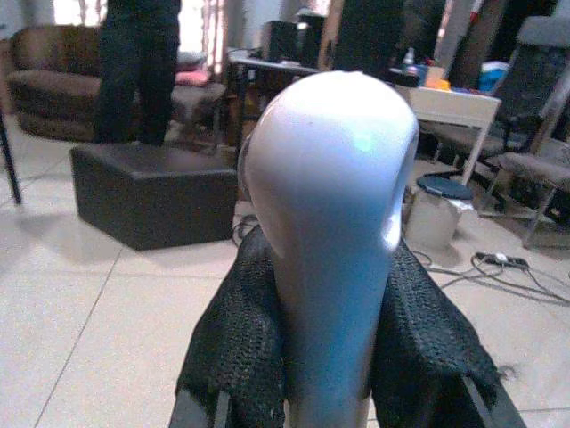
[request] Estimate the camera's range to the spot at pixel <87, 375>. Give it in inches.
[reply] Approximately 31.1 in.
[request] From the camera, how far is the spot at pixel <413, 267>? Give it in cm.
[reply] 7.0 cm or so.
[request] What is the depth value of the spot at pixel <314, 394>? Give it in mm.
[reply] It's roughly 69 mm from the lens.
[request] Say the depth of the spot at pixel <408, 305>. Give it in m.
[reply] 0.063 m, roughly.
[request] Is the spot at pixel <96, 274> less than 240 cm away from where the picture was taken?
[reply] yep
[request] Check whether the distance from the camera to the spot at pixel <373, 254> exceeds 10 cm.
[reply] nope
